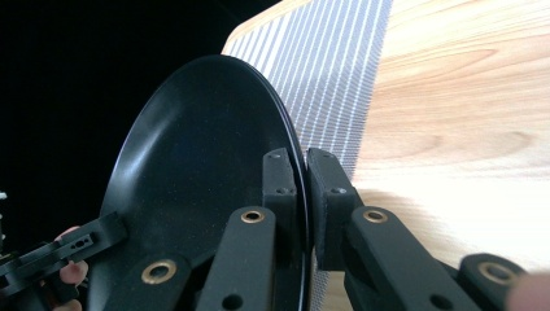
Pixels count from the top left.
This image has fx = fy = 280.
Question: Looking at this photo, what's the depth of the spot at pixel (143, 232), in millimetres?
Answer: 211 mm

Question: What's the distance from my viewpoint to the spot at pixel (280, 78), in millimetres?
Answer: 335 mm

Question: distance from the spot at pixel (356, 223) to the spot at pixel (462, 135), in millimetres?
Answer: 143 mm

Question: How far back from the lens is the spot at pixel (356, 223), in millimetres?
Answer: 67 mm

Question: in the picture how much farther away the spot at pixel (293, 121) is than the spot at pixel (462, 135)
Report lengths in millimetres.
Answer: 118 mm

